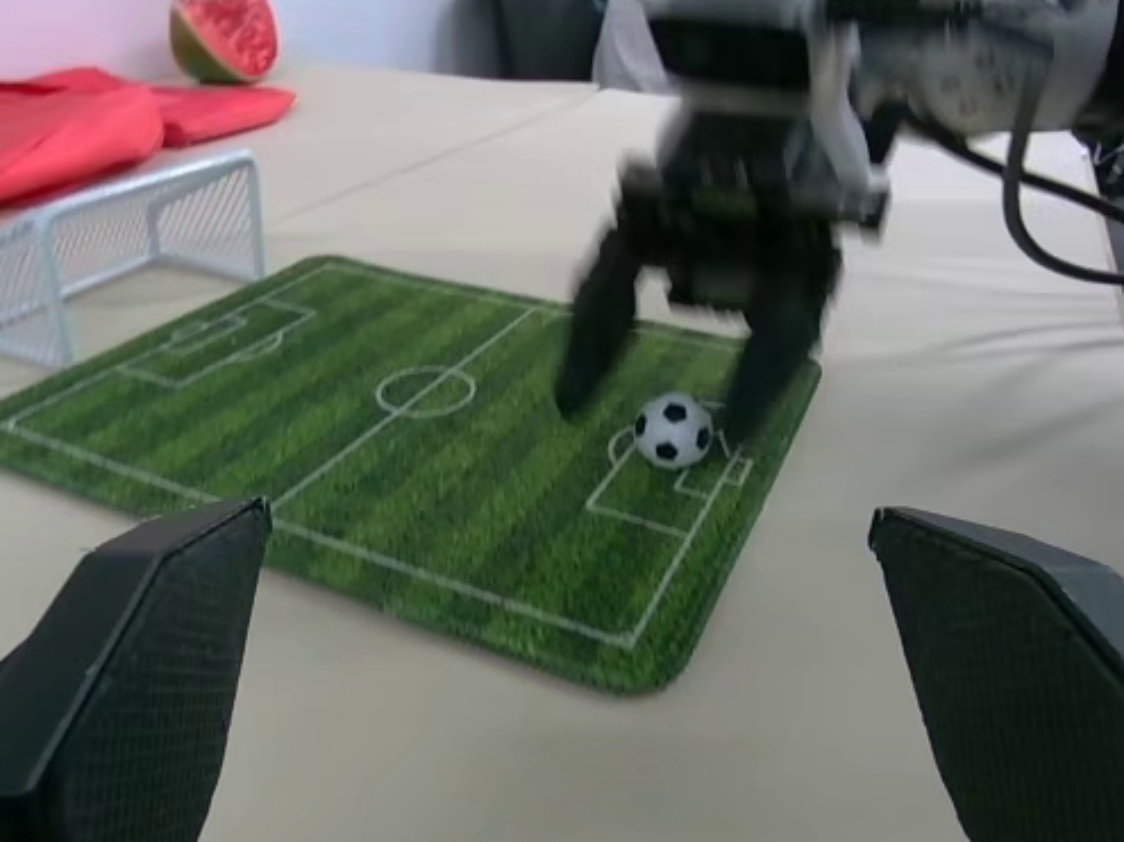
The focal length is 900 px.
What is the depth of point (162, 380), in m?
0.306
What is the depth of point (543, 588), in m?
0.215
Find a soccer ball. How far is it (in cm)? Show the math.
Location: (673, 432)
Opposite edges: (673, 393), (673, 468)
Span in pixels = 468 - 393 = 75 px
Physical span: about 2.3 cm
Depth = focal length * physical span / span in pixels = 900 * 2.3 / 75 = 27.6 cm
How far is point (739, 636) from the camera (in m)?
0.205
